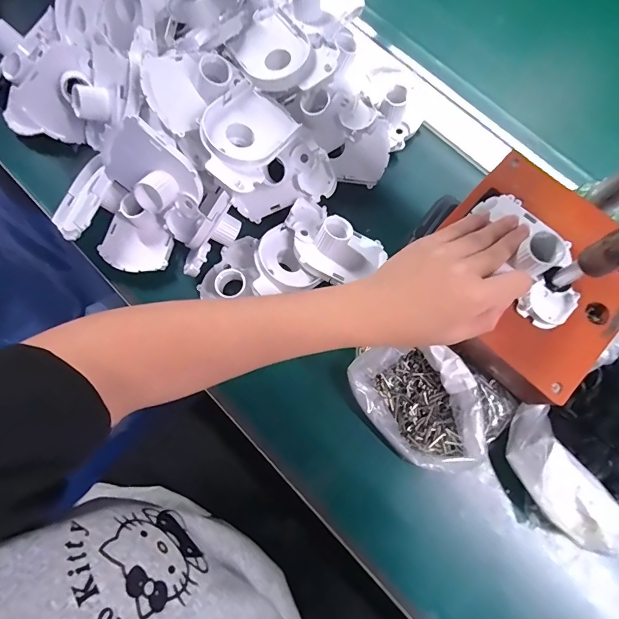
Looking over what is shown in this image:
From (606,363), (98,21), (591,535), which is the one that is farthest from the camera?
(98,21)

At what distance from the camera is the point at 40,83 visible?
0.370m

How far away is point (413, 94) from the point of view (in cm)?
41.8

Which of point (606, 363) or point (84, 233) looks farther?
point (84, 233)

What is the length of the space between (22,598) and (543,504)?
332 millimetres

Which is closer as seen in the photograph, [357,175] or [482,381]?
[482,381]

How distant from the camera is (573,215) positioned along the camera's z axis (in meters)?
0.314

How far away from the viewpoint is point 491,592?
31.8cm

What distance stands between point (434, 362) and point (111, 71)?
378 millimetres

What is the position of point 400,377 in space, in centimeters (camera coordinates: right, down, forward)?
(8.1, 6.0, 35.2)

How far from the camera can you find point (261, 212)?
0.382m

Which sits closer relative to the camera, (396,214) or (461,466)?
(461,466)

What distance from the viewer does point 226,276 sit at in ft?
1.159

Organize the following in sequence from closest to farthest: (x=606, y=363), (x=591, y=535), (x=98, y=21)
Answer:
(x=591, y=535) → (x=606, y=363) → (x=98, y=21)

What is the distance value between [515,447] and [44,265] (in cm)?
80.1

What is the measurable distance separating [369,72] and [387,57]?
33 millimetres

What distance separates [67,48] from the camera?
0.370 m

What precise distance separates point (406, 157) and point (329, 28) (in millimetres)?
139

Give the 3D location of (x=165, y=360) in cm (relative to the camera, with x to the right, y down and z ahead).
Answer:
(-10.4, 3.7, 28.4)

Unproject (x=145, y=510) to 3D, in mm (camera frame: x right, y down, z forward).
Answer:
(-110, 135, 264)

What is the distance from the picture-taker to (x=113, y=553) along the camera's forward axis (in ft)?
0.721

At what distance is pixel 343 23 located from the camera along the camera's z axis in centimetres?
38.1
